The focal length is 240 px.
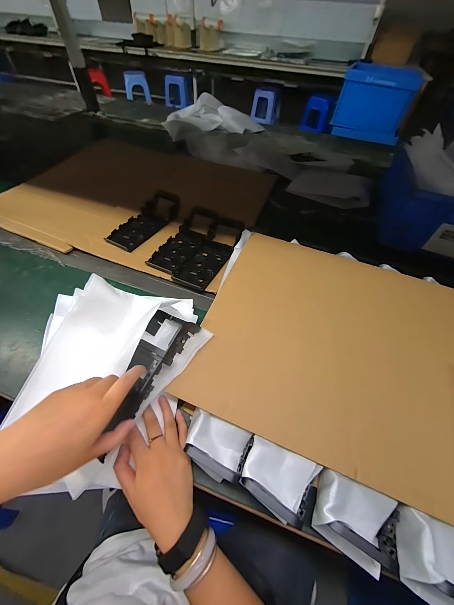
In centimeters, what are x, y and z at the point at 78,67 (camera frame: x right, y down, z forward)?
(-65.3, -103.6, 103.9)

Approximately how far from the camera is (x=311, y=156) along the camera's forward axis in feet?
2.955

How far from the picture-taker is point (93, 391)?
243 mm

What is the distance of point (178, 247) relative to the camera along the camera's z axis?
0.572 metres

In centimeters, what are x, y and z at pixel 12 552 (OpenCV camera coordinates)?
(-68.0, 79.2, 74.9)

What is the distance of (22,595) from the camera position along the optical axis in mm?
702

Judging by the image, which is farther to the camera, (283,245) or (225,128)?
(225,128)

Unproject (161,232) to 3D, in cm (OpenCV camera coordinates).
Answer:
(-16.6, -17.7, 60.0)

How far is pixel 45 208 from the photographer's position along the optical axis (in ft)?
2.042

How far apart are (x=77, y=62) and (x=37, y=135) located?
1.226 feet

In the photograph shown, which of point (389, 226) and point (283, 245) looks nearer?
point (283, 245)

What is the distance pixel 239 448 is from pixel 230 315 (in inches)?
7.87

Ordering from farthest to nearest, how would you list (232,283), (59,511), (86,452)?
(59,511) > (232,283) > (86,452)

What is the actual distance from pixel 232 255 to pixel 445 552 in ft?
1.724

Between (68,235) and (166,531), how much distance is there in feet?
1.994

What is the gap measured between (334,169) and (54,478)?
1038 mm

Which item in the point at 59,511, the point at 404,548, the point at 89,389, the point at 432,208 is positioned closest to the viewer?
the point at 89,389

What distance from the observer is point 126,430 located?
0.864 feet

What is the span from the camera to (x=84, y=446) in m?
0.217

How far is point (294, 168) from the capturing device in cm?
85.0

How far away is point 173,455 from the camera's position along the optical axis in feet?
1.012

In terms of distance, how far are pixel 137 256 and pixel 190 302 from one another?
0.195 meters

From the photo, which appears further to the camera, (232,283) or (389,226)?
(389,226)
